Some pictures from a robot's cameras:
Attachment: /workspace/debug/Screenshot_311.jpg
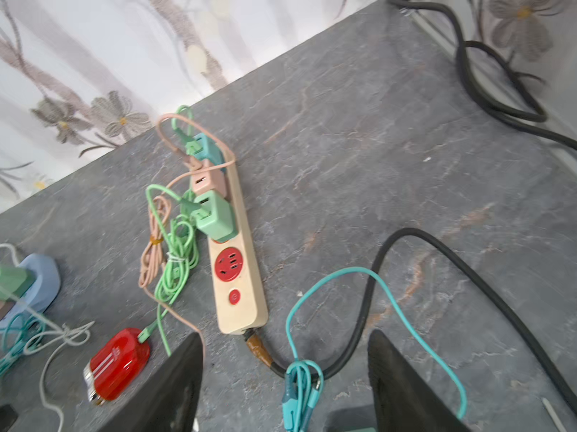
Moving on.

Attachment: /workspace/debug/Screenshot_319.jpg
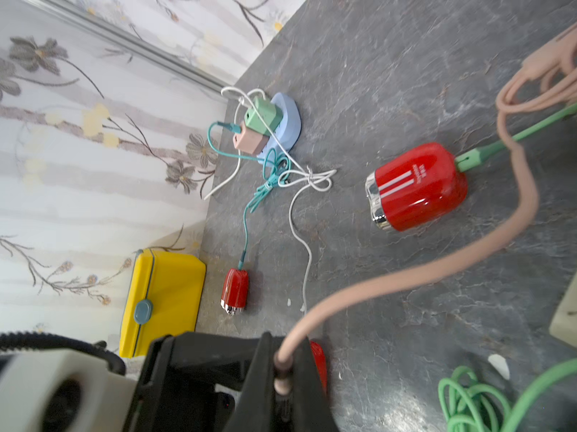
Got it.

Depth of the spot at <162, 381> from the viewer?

13.7 cm

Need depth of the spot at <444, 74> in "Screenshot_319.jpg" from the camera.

21.1 cm

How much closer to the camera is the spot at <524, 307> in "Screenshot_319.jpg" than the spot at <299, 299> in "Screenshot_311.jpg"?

11.9 cm

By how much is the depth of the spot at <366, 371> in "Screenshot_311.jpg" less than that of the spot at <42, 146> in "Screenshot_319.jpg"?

33.3 cm

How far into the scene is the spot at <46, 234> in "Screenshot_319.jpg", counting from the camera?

56.6 cm

